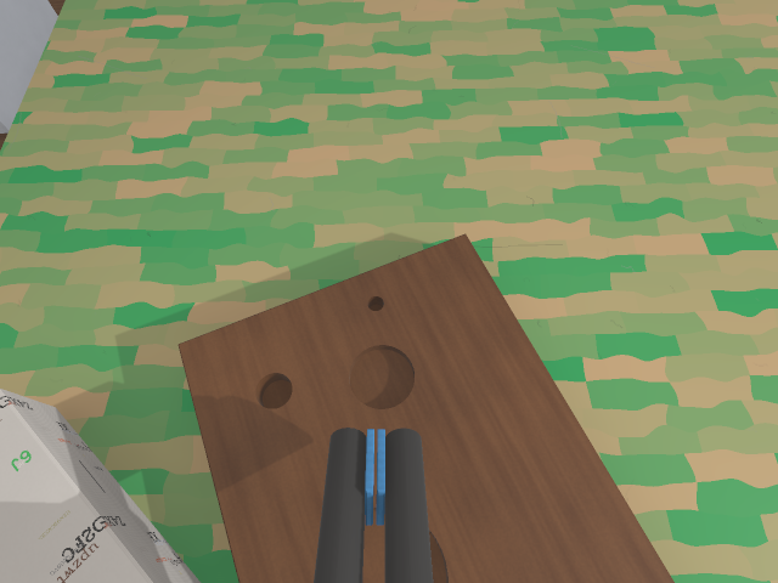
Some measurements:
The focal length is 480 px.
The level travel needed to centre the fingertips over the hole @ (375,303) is 0.053 metres.
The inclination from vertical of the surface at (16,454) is 90 degrees.
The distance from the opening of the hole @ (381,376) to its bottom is 0.004 metres.
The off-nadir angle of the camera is 26 degrees.
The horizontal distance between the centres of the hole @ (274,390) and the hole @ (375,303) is 0.047 metres.
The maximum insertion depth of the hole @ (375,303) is 0.007 metres.
